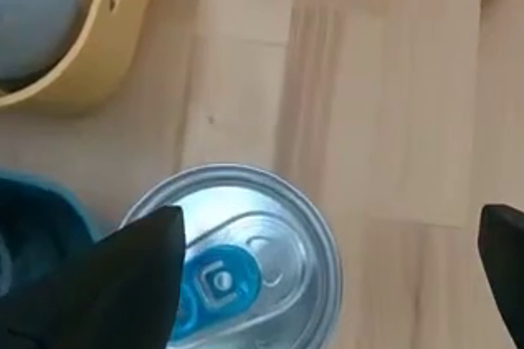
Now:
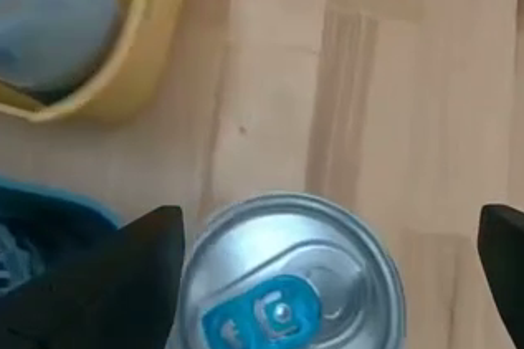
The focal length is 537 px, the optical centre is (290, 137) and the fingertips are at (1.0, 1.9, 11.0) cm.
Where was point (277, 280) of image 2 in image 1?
[219, 250]
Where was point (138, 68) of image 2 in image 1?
[102, 57]
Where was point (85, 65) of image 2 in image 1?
[47, 53]
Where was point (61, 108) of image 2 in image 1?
[21, 94]
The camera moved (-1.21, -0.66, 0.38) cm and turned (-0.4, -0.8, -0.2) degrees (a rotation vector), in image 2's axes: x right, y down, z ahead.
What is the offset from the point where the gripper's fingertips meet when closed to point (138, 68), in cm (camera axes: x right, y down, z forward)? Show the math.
Match in image 1: (102, 57)
Lens distortion: small
With the camera's turn undone = (102, 57) rotated by (0.4, 0.8, 0.2) degrees = (110, 53)
Shift in x = 110 - 138 = -28 px
Pixels from centre = 110 - 290 = -180 px
Depth = (focal length × move right - pixels from centre × move ahead) / shift = (537 × (-1.21) - (-180) × 0.38) / (-28) = (-649.77 - (-68.4)) / (-28) = -581.37 / (-28) = 20.8 cm
Right of the camera = (x - centre x) × depth / focal length = (138 - 290) × 20.8 / 537 = -5.9 cm
Down from the camera = (y - centre y) × depth / focal length = (68 - 137) × 20.8 / 537 = -2.7 cm
Offset = (right, down, depth) - fingertips = (-5.9, -2.7, 20.8) - (1.0, 1.9, 11.0) = (-6.9, -4.6, 9.8) cm
Would closing now pinch that exact spot? no
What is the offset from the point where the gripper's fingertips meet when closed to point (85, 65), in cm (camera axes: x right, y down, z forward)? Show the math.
Match in image 1: (47, 53)
Lens distortion: small
With the camera's turn undone = (47, 53) rotated by (0.4, 0.8, 0.2) degrees = (56, 49)
Shift in x = 56 - 85 = -29 px
Pixels from centre = 56 - 290 = -234 px
Depth = (focal length × move right - pixels from centre × move ahead) / shift = (537 × (-1.21) - (-234) × 0.38) / (-29) = (-649.77 - (-88.92)) / (-29) = -560.85 / (-29) = 19.3 cm
Right of the camera = (x - centre x) × depth / focal length = (85 - 290) × 19.3 / 537 = -7.4 cm
Down from the camera = (y - centre y) × depth / focal length = (65 - 137) × 19.3 / 537 = -2.6 cm
Offset = (right, down, depth) - fingertips = (-7.4, -2.6, 19.3) - (1.0, 1.9, 11.0) = (-8.4, -4.5, 8.3) cm
Would closing now pinch that exact spot? no
